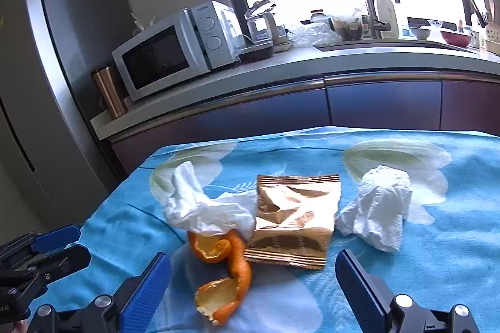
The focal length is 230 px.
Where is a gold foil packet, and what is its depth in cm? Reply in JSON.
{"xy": [297, 209], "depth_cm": 20.4}
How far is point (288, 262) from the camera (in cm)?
17.1
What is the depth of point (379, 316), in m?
0.064
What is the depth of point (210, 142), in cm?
40.1
